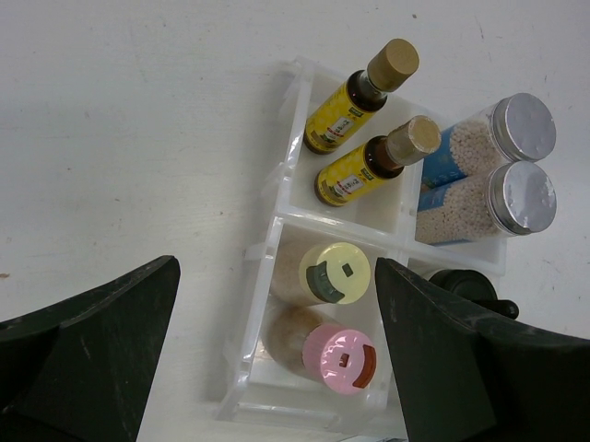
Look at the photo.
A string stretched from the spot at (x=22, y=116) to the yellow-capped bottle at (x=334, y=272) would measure 29.7 cm.
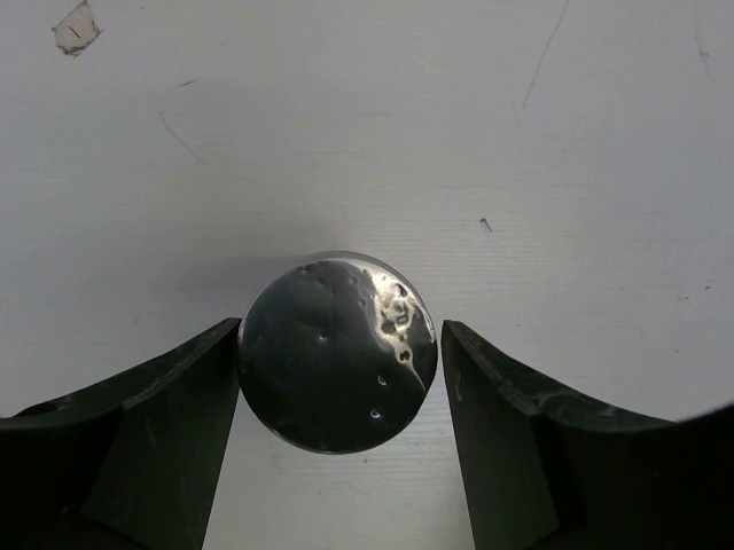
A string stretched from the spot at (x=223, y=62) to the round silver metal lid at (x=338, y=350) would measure 21.9 cm.
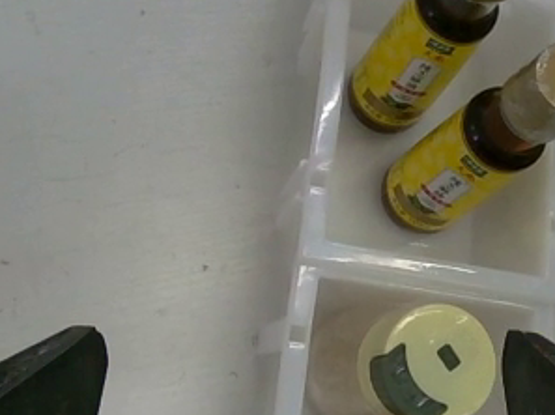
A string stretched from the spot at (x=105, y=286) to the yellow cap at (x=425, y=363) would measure 16.8 cm.
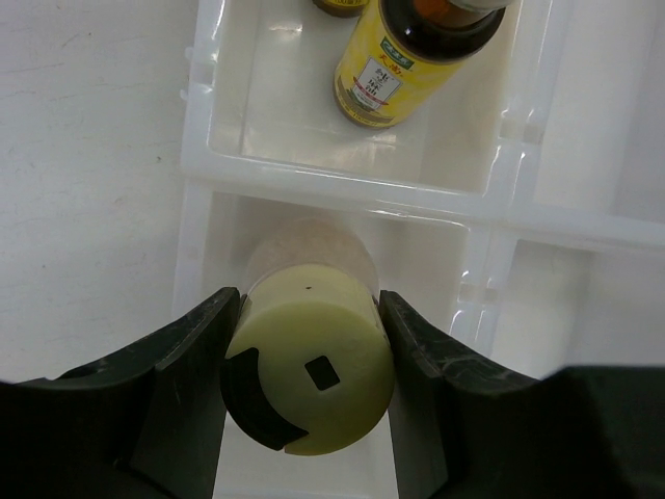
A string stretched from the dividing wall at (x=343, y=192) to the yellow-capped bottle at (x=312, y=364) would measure 6.8 cm.
